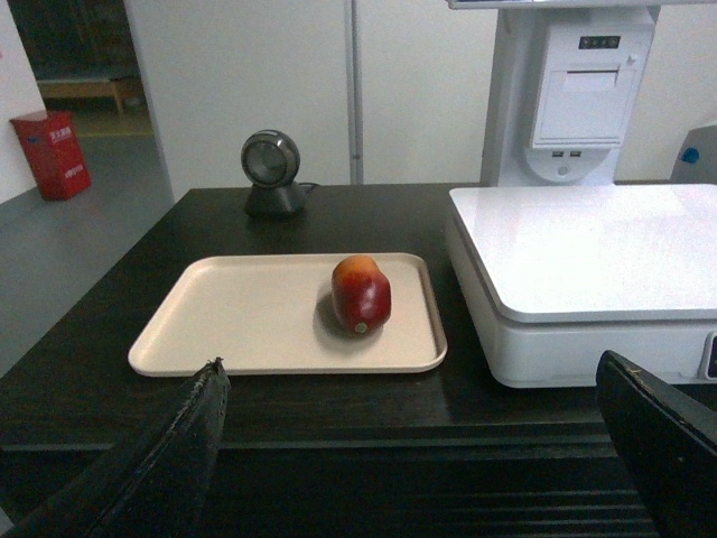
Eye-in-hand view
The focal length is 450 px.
Input: If you measured from the camera, would point (548, 445) or point (635, 65) be closer?
Output: That would be point (548, 445).
Input: Point (607, 137) and point (319, 519): which one is nearer to the camera?
Output: That's point (319, 519).
Input: What is the depth value of point (146, 312)?
Output: It's about 20.0in away.
